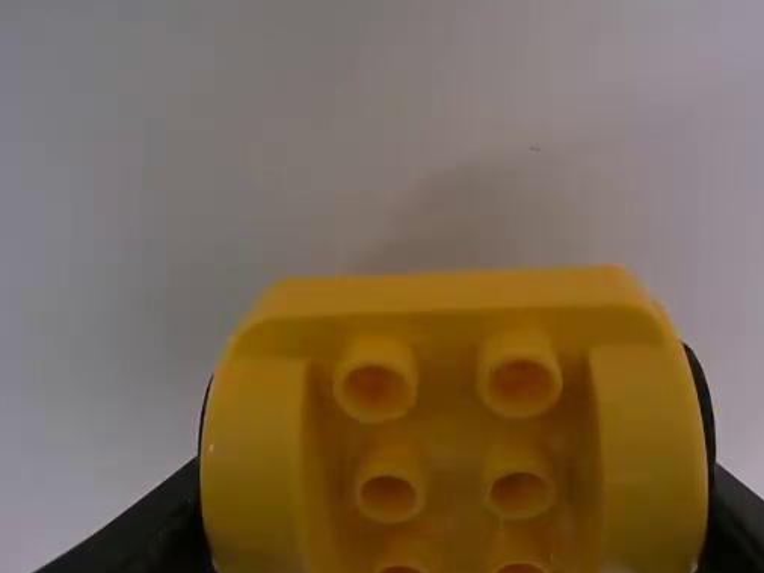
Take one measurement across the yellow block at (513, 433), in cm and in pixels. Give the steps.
Real size ~ 5.3 cm
Opposite edges: (203, 433), (702, 433)
Size in pixels = 702 - 203 = 499 px
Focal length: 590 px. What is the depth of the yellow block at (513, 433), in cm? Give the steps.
Depth = focal length * real size / size in pixels = 590 * 5.3 / 499 = 6.3 cm
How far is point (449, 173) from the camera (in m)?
0.10
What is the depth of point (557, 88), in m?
0.10
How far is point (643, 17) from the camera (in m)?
0.10
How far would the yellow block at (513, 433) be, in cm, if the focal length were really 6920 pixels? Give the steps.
Depth = focal length * real size / size in pixels = 6920 * 5.3 / 499 = 73.5 cm
